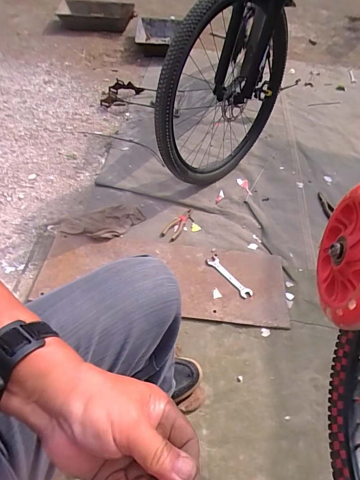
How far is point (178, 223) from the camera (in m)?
1.121
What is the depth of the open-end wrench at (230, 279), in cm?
100.8
